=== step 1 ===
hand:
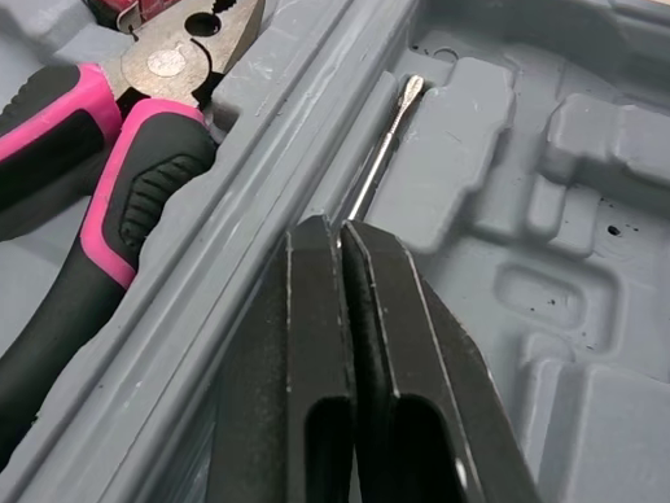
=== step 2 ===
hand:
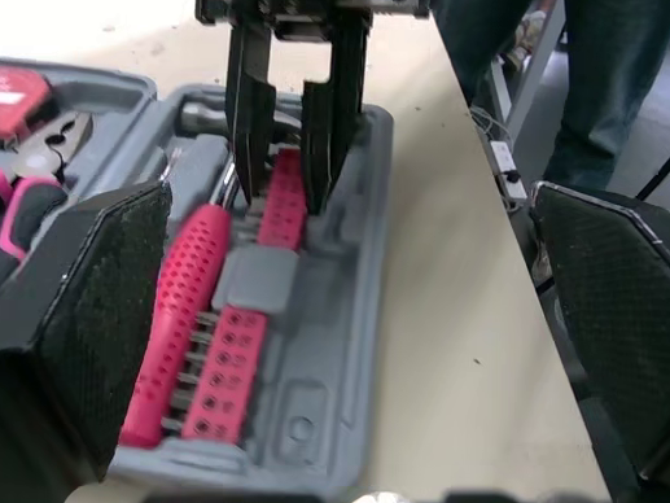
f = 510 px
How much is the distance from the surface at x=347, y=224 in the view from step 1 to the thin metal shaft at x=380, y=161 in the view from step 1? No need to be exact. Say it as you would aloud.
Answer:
three centimetres
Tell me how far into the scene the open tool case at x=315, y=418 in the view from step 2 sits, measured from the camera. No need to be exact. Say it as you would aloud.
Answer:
seventeen centimetres
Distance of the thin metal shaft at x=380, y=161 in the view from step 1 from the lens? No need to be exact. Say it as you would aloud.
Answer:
eleven centimetres
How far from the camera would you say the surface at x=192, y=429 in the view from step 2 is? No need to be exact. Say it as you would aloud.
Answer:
fifteen centimetres
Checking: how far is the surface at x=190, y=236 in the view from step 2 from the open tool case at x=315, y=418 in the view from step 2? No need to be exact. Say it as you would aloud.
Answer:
eight centimetres
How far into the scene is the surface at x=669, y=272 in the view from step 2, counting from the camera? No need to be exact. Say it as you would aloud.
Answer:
six centimetres
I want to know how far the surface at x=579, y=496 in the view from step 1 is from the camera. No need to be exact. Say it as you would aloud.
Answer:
eight centimetres
